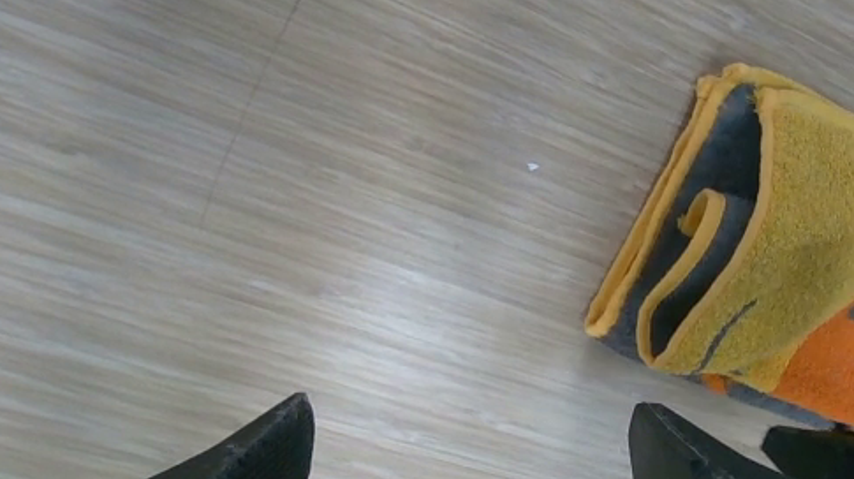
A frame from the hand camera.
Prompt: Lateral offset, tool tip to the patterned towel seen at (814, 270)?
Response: That's 12.7 centimeters right.

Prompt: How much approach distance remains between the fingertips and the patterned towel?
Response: 10.2 centimeters.

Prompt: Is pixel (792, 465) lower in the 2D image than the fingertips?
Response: Yes.

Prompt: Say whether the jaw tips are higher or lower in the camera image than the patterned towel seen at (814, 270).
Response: In the camera image, the jaw tips appear lower than the patterned towel seen at (814, 270).

